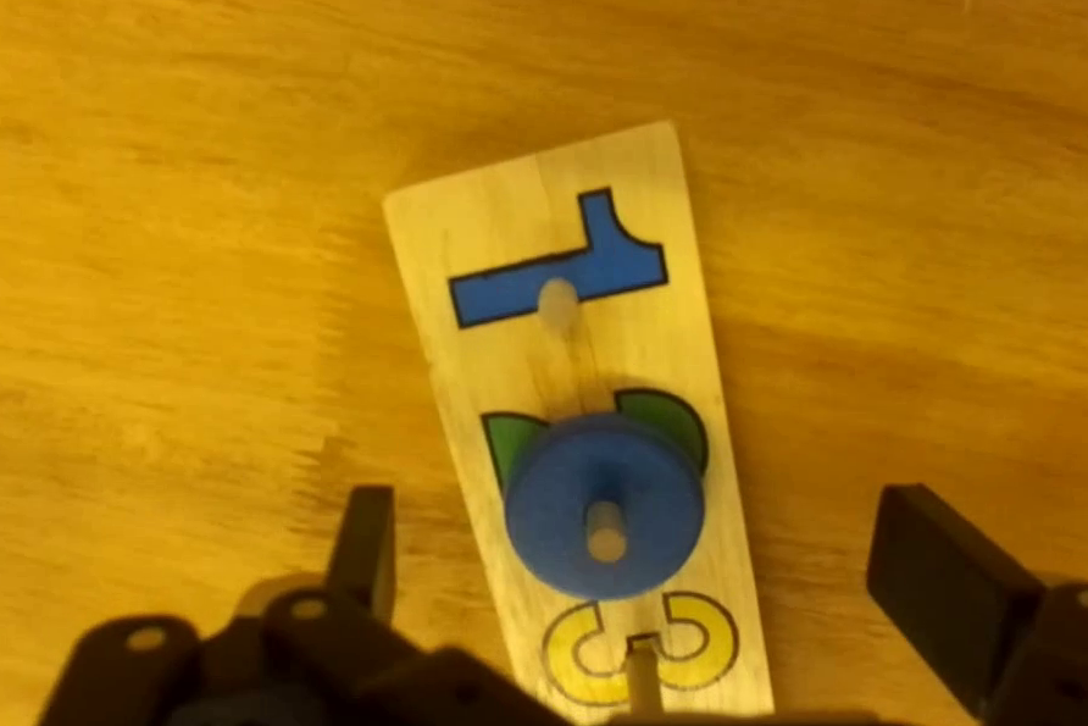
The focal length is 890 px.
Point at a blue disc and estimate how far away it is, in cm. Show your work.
Location: (599, 460)
Edge pixels: (514, 464), (691, 552)
Size in pixels = sqrt((691 - 514)^2 + (552 - 464)^2) = 198 px
Actual size ≈ 3.9 cm
Depth = focal length * actual size / size in pixels = 890 * 3.9 / 198 = 17.5 cm
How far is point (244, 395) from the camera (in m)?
0.19
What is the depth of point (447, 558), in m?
0.20
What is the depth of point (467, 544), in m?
0.20
